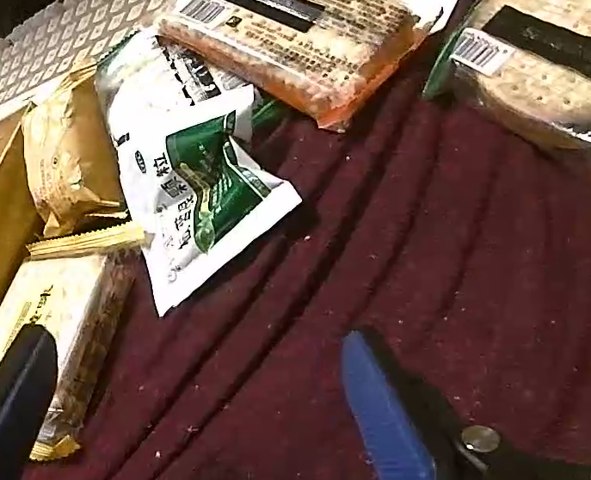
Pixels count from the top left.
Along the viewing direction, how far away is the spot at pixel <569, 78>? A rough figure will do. about 127 mm
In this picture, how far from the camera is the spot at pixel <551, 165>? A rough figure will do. about 136 mm
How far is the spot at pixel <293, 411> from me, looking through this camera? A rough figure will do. about 136 mm
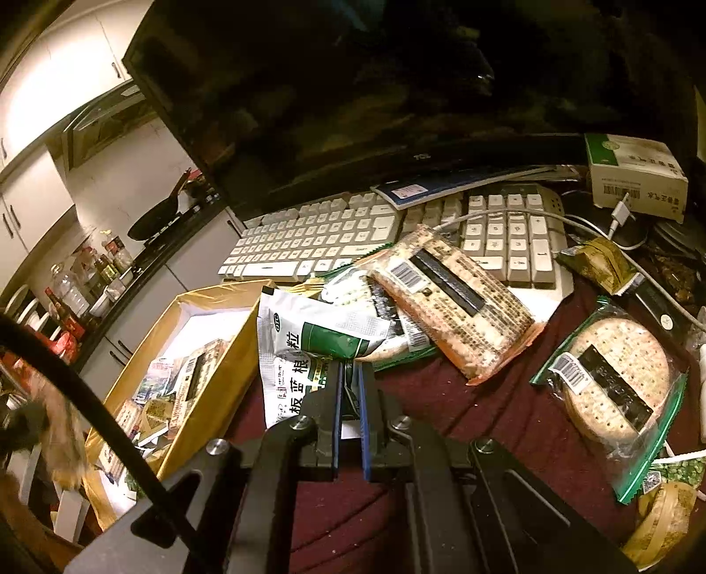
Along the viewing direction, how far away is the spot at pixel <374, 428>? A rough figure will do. about 77 mm
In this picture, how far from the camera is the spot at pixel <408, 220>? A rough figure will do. about 245 mm
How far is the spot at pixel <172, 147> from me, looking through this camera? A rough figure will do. about 1178 mm
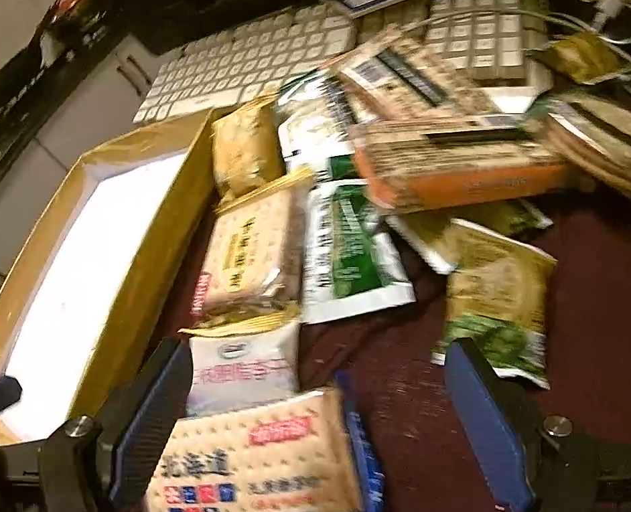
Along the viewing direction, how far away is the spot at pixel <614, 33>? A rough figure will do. about 197 mm
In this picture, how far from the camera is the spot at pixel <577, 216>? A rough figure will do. about 173 mm
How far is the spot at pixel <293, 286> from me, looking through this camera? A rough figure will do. about 210 mm
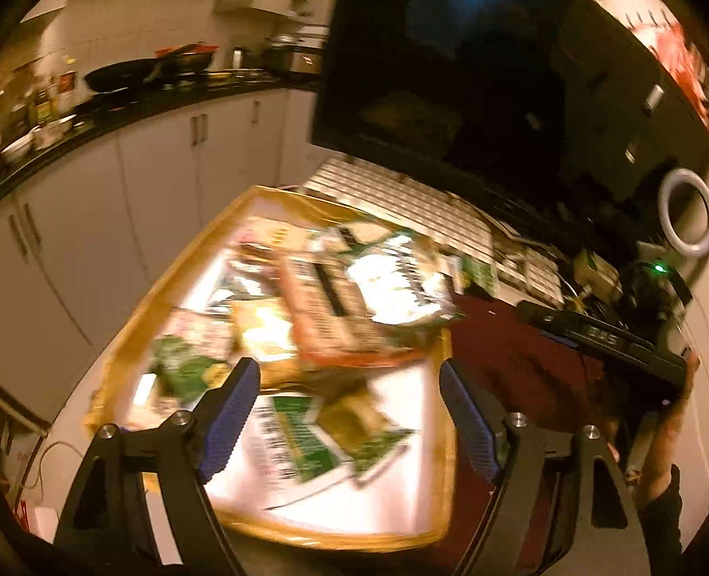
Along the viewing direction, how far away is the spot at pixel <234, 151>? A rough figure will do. about 1112 mm
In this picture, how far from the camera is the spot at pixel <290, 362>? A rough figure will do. about 175 mm
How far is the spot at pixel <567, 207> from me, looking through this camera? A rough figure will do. about 364 mm
